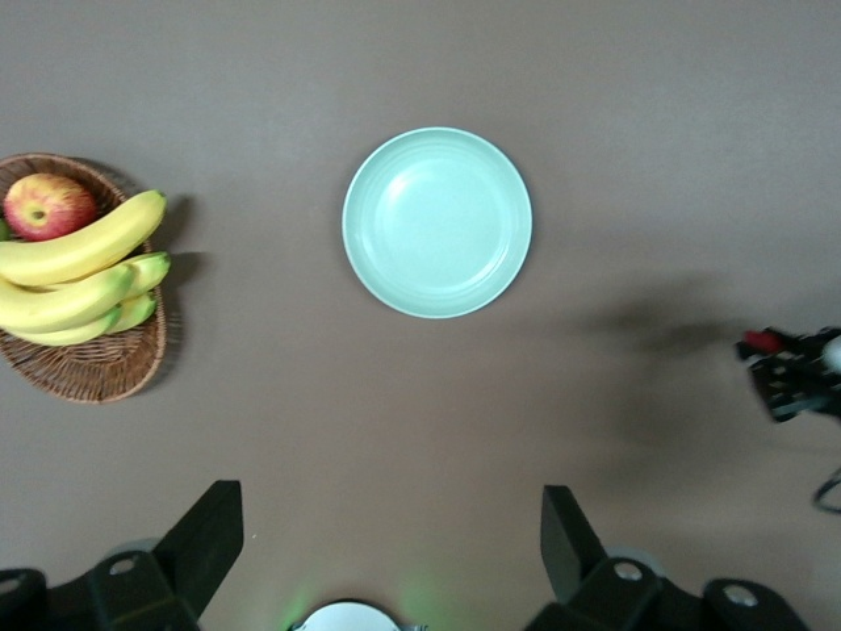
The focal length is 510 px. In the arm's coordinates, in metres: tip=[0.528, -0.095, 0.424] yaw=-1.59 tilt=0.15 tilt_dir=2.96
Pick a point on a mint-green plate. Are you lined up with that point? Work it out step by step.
Mint-green plate: at (436, 220)
Where the gripper would land: (423, 289)
Error right in the image: about 0.016 m
Error up in the image: about 0.076 m
Image right, in the arm's axes = (cos(yaw), sin(yaw)) = (cos(-1.59), sin(-1.59)) = (-0.019, -1.000)
Image up, in the arm's axes = (-sin(yaw), cos(yaw)) = (1.000, -0.019)
Move = error right * image right + error up * image up = 0.016 * (-0.019, -1.000) + 0.076 * (1.000, -0.019) = (0.076, -0.017) m
New position = tip + move = (0.528, -0.095) + (0.076, -0.017) = (0.604, -0.112) m
Length of the move = sqrt(0.076^2 + (-0.017)^2) = 0.078 m
Lined up (within 0.02 m)? 0.078 >= 0.02, so no
